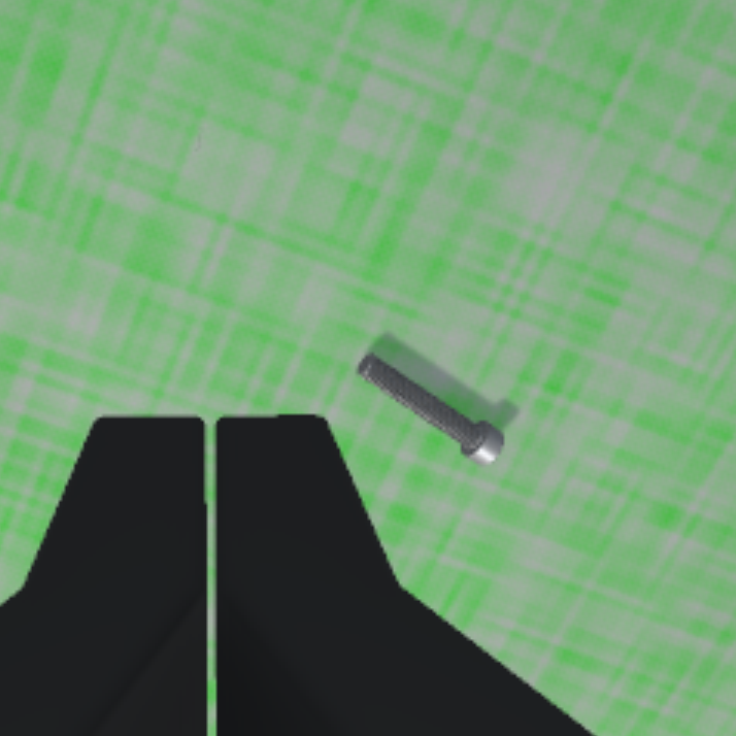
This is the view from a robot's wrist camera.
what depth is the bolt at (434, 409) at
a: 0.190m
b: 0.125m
a: 0.190m
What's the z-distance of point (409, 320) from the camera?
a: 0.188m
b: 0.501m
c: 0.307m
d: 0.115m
a: 0.188m
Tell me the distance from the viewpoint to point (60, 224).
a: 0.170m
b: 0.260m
a: 0.170m
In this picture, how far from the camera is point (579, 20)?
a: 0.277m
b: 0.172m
b: 0.172m
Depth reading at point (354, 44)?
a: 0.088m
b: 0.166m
b: 0.166m
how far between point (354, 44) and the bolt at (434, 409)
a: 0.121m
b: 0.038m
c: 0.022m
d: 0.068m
d: 0.068m
